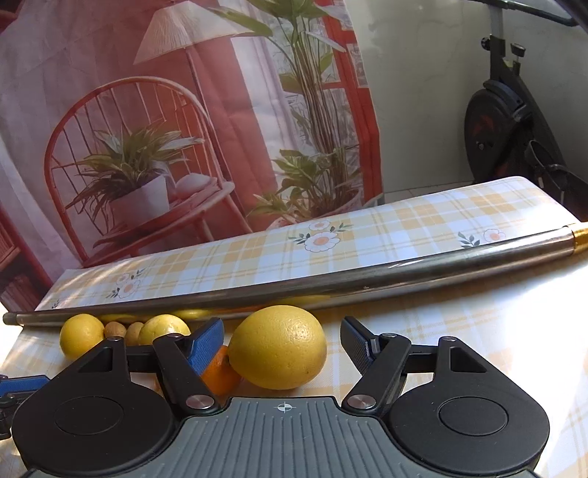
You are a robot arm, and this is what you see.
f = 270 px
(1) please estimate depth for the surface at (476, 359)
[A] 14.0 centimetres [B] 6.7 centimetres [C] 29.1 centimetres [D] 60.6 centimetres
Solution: B
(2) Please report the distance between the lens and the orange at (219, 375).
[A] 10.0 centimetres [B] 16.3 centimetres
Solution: B
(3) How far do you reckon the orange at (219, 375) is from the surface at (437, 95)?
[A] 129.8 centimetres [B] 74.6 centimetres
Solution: A
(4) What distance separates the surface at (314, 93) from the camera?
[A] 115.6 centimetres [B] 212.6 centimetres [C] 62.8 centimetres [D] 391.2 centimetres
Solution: C
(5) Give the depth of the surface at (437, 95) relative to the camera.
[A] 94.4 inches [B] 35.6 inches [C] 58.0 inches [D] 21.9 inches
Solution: B
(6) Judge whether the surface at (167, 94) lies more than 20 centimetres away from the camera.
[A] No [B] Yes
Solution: B
